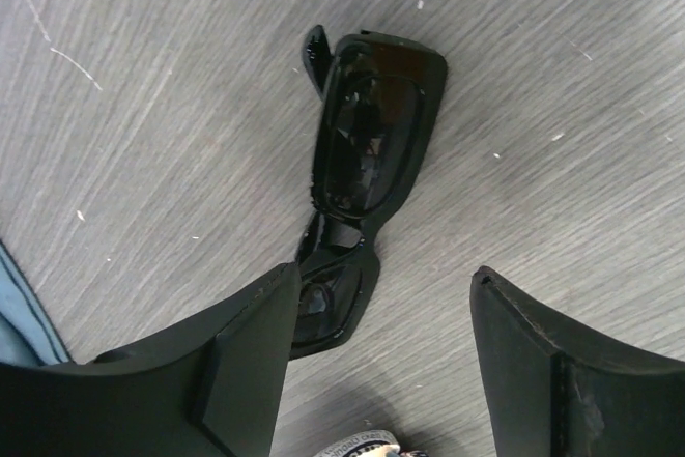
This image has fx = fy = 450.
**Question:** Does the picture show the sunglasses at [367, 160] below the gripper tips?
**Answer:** no

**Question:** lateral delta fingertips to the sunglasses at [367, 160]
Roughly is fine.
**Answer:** left: 5 millimeters

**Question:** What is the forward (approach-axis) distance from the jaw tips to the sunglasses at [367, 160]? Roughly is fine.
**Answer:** 31 millimeters

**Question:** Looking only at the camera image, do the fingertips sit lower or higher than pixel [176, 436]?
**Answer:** higher

